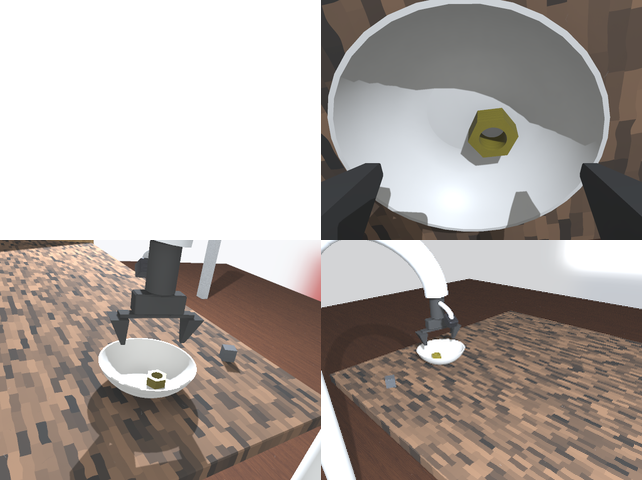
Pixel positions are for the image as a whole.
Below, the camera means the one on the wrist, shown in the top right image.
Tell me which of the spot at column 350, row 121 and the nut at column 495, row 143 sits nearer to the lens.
spot at column 350, row 121
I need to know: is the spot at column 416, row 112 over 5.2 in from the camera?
yes
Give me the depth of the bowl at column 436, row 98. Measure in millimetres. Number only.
174
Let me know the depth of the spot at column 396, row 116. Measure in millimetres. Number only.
173
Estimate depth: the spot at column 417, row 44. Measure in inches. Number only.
5.5
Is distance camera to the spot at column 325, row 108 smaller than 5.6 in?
no
